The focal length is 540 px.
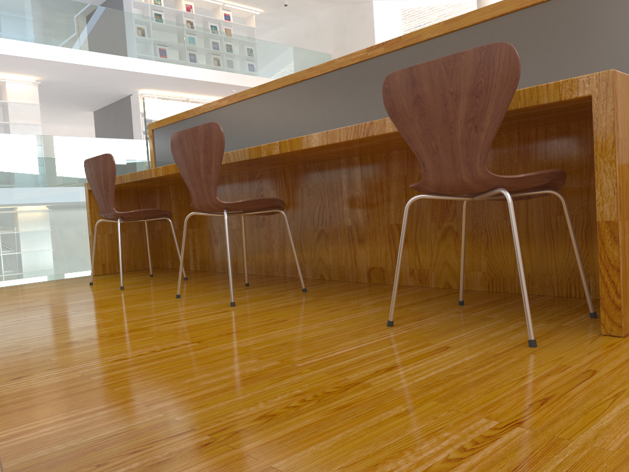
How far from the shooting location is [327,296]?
2104mm

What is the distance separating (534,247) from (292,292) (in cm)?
95

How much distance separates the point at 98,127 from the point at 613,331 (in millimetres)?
11880

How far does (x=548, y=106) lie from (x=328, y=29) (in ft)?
37.6

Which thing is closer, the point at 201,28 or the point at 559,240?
the point at 559,240

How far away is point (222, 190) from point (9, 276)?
4.46 ft

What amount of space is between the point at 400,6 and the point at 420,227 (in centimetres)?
1003

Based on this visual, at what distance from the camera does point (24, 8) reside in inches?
307

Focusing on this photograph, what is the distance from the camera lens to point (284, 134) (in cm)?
281

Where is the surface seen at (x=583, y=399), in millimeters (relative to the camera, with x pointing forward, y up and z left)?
(885, -266, -437)

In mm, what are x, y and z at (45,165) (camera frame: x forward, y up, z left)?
(3381, 440, 1672)

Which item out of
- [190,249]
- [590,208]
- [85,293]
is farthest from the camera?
[190,249]

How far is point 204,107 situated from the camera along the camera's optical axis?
333 cm

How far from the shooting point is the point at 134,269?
12.2ft

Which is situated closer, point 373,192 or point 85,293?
point 373,192

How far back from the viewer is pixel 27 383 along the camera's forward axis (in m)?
1.18

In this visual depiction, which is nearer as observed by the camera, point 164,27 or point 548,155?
point 548,155

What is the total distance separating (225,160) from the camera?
2347 millimetres

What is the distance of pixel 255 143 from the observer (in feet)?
9.83

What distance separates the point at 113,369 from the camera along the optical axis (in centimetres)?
125

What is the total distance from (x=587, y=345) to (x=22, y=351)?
143cm

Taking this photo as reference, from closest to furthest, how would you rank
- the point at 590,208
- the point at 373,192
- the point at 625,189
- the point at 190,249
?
the point at 625,189
the point at 590,208
the point at 373,192
the point at 190,249

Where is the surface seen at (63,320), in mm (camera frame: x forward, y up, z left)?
(1939, -301, 893)
